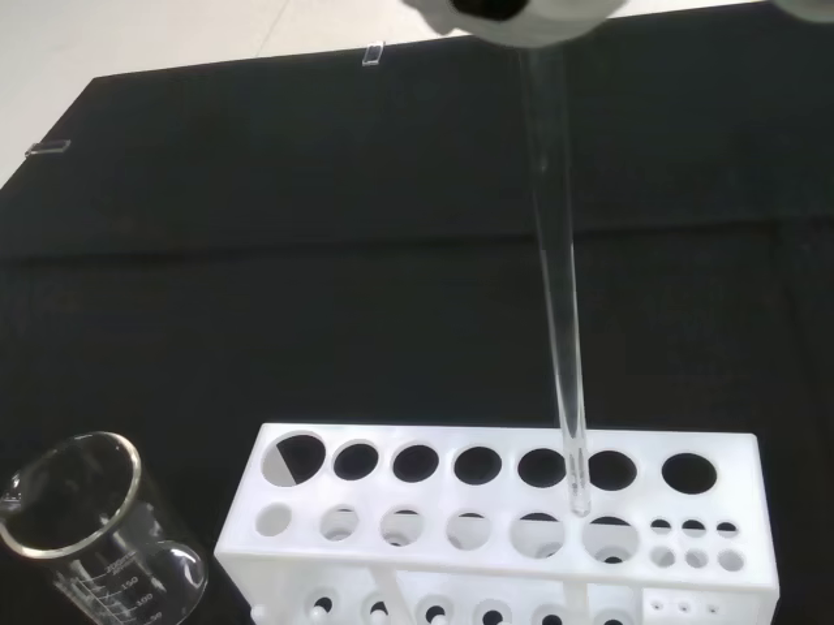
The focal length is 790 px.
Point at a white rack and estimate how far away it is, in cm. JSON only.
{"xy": [313, 552], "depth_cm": 33.9}
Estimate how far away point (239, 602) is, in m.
0.429
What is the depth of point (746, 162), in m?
0.613
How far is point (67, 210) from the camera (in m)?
0.746
